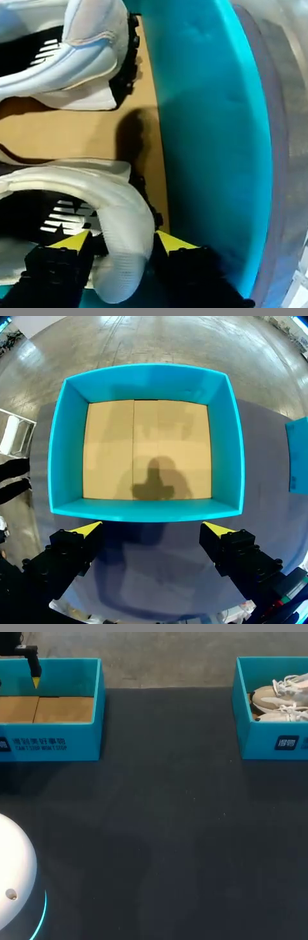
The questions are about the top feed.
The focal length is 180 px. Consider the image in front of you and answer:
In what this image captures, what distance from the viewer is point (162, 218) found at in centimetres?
18.7

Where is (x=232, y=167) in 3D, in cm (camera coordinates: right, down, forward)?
(3.4, 0.5, 7.2)

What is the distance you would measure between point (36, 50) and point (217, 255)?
0.202m

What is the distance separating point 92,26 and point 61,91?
7.1cm

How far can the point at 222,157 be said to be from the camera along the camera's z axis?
80 mm

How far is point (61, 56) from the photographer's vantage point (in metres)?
0.078

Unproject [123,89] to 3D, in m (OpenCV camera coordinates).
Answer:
(-0.027, -0.062, 0.165)

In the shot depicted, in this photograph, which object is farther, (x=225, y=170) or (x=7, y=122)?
(x=7, y=122)

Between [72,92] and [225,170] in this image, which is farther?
[72,92]

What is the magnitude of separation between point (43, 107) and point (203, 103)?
159mm

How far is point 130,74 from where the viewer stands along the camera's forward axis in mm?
166

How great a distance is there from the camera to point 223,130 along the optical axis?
3.01 inches

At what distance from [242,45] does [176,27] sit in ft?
0.204

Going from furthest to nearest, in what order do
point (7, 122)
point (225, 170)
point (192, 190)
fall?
point (7, 122) → point (192, 190) → point (225, 170)

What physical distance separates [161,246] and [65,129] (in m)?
0.143

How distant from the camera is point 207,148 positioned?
0.311 ft

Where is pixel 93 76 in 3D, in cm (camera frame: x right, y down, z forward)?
(-3.9, -5.3, 11.0)

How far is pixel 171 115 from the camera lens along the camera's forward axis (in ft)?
0.487

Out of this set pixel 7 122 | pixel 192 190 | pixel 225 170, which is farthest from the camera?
pixel 7 122

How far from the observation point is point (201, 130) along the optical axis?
0.324 ft

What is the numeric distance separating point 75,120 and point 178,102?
0.343 feet

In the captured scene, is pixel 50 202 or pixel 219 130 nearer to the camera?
pixel 219 130

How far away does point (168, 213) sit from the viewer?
0.622 ft
